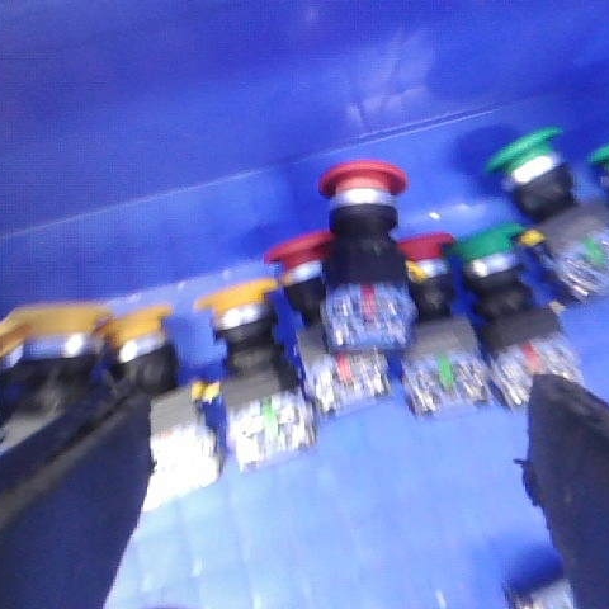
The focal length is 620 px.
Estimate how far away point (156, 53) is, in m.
0.193
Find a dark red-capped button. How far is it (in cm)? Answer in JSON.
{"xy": [353, 174], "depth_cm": 25.5}
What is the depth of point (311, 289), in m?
0.268
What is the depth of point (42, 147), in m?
0.226
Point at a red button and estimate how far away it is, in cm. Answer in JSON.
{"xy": [306, 248], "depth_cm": 26.7}
